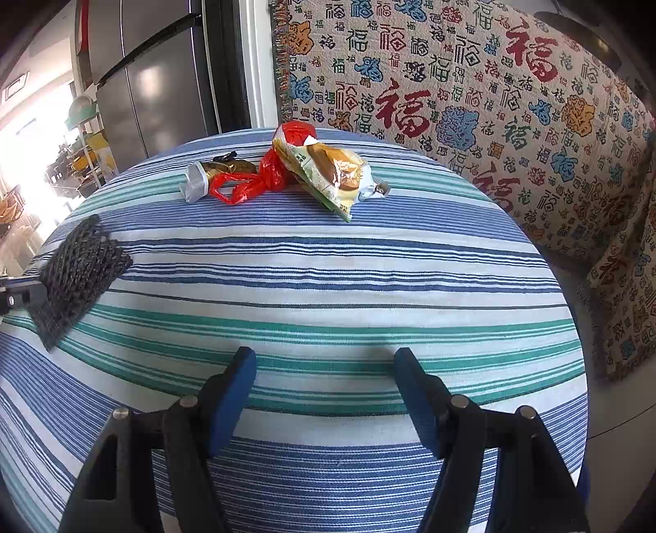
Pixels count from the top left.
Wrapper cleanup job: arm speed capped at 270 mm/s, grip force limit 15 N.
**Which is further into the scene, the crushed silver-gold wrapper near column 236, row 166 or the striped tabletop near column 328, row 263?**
crushed silver-gold wrapper

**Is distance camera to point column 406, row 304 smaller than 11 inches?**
yes

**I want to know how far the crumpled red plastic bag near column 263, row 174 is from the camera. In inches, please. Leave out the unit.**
8.1

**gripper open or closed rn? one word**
open

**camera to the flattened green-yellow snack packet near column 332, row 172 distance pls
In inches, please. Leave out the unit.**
6.4

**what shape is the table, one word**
round

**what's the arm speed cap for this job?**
The arm speed is capped at 270 mm/s.

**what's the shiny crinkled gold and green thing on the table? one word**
wrapper

